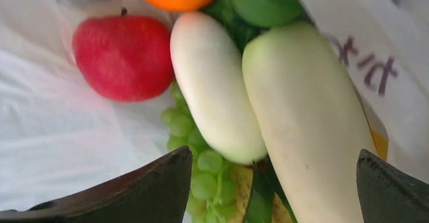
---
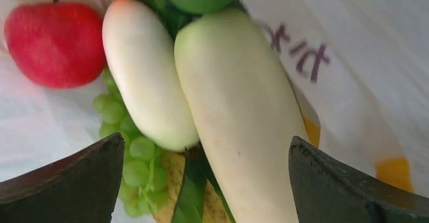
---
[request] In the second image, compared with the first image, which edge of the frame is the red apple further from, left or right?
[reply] Right.
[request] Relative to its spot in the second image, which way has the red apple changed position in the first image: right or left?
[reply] Right.
